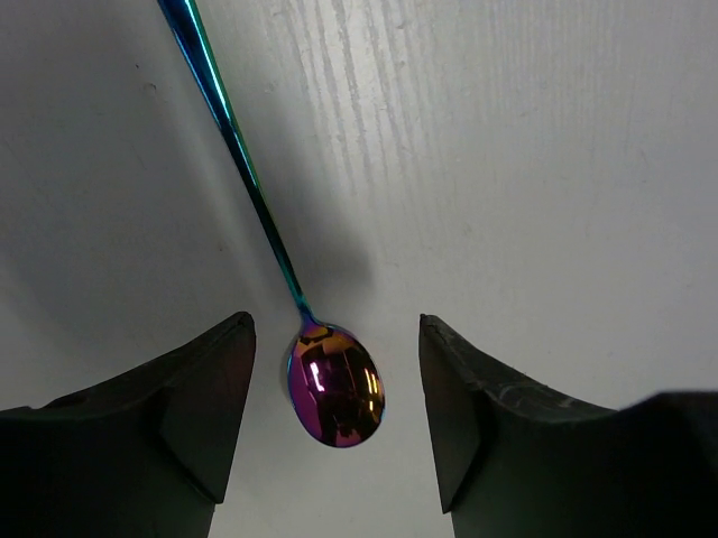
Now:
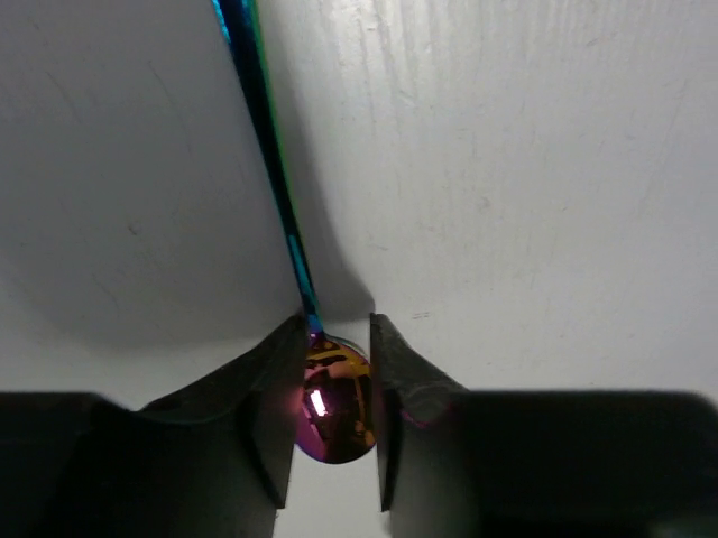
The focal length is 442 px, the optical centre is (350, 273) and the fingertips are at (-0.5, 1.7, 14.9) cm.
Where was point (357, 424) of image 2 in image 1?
[363, 403]
